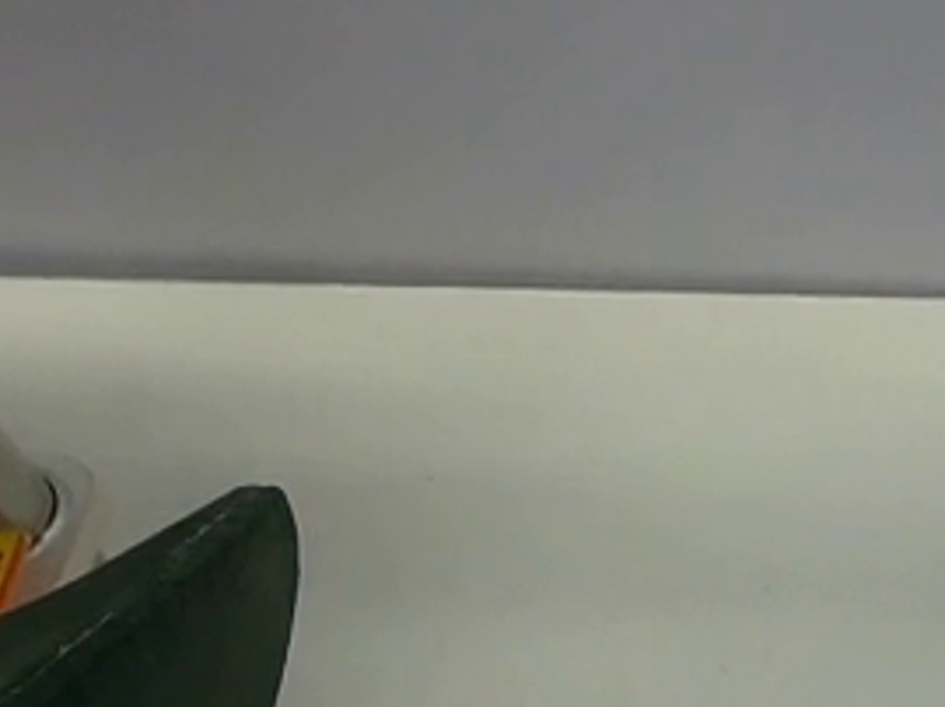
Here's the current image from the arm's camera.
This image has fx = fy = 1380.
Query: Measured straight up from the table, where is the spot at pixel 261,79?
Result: 10.4 centimeters
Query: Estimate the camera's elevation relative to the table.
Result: 41.2 centimeters
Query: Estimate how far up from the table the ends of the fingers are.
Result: 27.7 centimeters
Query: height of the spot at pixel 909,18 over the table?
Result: 13.5 centimeters
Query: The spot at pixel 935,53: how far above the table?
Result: 12.1 centimeters
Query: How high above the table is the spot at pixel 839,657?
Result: 0.0 centimeters
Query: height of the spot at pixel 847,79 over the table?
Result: 10.9 centimeters
